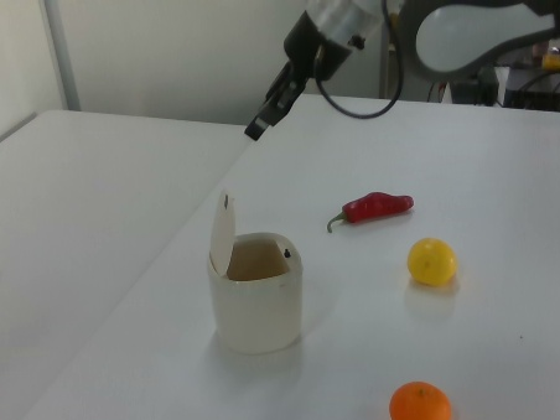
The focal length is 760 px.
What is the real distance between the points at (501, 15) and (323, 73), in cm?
23.0
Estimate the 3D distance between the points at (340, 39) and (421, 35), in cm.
13.1
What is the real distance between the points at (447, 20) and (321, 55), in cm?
18.1
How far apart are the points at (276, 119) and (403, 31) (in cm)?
21.6
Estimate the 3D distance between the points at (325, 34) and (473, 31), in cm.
18.3
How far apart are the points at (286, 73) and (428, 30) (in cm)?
22.5
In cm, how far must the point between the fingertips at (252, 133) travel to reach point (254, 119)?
2.6
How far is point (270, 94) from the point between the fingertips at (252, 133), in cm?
7.4
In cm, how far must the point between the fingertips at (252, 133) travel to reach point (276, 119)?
7.8
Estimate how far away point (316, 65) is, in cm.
90.0
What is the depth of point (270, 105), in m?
0.923
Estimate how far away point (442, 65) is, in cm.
77.3
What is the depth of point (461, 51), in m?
0.761
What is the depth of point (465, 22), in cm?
74.6
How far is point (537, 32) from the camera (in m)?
0.752
